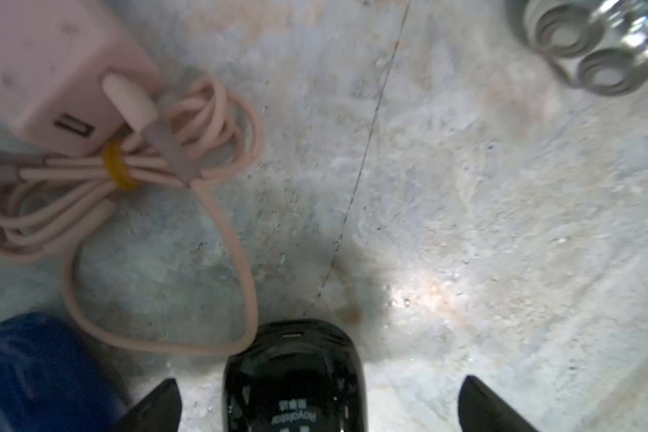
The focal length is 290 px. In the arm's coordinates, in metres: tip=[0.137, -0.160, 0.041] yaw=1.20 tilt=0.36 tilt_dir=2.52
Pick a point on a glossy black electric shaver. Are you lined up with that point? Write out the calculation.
Glossy black electric shaver: at (295, 405)
Going straight down, the gripper lands at: (316, 362)
Error right in the picture ≈ -0.008 m
Error up in the picture ≈ -0.013 m
Picture right, in the arm's axes = (cos(yaw), sin(yaw)) = (cos(1.20), sin(1.20)) = (0.362, 0.932)
Picture up, in the arm's axes = (-sin(yaw), cos(yaw)) = (-0.932, 0.362)
Move = error right * picture right + error up * picture up = -0.008 * (0.362, 0.932) + (-0.013) * (-0.932, 0.362) = (0.009, -0.012) m
Goal = tip + move = (0.137, -0.160) + (0.009, -0.012) = (0.146, -0.172) m
Distance to move = sqrt(0.009^2 + (-0.012)^2) = 0.015 m
Lined up (within 0.02 m)? 0.015 < 0.02, so yes
